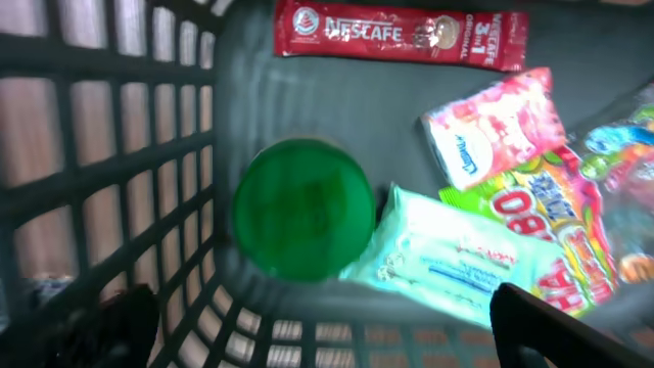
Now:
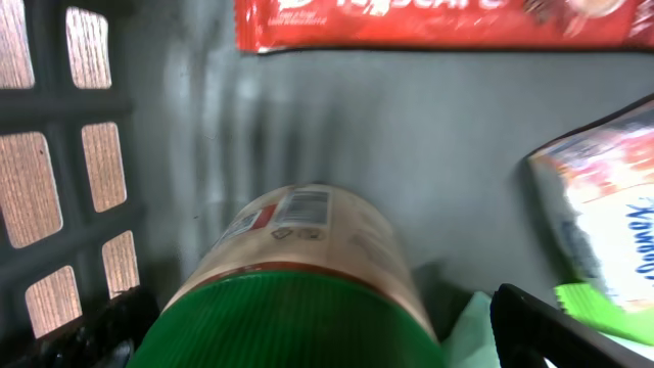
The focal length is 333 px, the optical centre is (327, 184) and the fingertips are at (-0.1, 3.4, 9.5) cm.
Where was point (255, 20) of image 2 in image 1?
[283, 40]
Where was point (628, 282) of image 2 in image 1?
[460, 175]
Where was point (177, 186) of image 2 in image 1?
[232, 127]
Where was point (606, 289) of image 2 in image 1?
[452, 180]
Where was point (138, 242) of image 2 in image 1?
[213, 154]
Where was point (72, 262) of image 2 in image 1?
[179, 157]
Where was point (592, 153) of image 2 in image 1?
[441, 111]
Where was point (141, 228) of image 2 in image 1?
[214, 147]
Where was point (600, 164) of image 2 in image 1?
[443, 115]
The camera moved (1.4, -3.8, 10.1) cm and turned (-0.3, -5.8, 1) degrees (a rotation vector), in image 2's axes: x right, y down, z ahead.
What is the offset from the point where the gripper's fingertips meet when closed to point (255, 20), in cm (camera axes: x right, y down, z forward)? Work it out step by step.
In image 1: (283, 40)
Lens distortion: small
With the camera's turn undone = (283, 40) rotated by (0.3, 5.8, -1) degrees = (314, 40)
Parallax in x = 314 - 255 = 59 px
Pixels from centre = 314 - 327 = -13 px
Depth = (focal length * move right - pixels from centre * move ahead) / parallax = (333 * 1.4 - (-13) * 10.1) / 59 = (466.2 - (-131.3)) / 59 = 597.5 / 59 = 10.1 cm
Right of the camera = (x - centre x) * depth / focal length = (255 - 327) * 10.1 / 333 = -2.2 cm
Down from the camera = (y - centre y) * depth / focal length = (20 - 184) * 10.1 / 333 = -5.0 cm
Offset = (right, down, depth) - fingertips = (-2.2, -5.0, 10.1) - (-0.1, 3.4, 9.5) = (-2.1, -8.4, 0.6) cm
Between the fingers? no
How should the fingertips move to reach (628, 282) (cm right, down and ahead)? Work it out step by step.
In image 1: (460, 175)
Lens distortion: small
With the camera's turn undone = (460, 175) rotated by (0.3, 5.8, -1) degrees = (501, 170)
Parallax in x = 501 - 628 = -127 px
Pixels from centre = 501 - 327 = 174 px
Depth = (focal length * move right - pixels from centre * move ahead) / parallax = (333 * 1.4 - 174 * 10.1) / (-127) = (466.2 - 1757.4) / (-127) = -1291.2 / (-127) = 10.2 cm
Right of the camera ≈ 9.4 cm
Down from the camera ≈ 3.0 cm
Offset = (right, down, depth) - fingertips = (9.4, 3.0, 10.2) - (-0.1, 3.4, 9.5) = (9.5, -0.4, 0.7) cm
Between the fingers? no
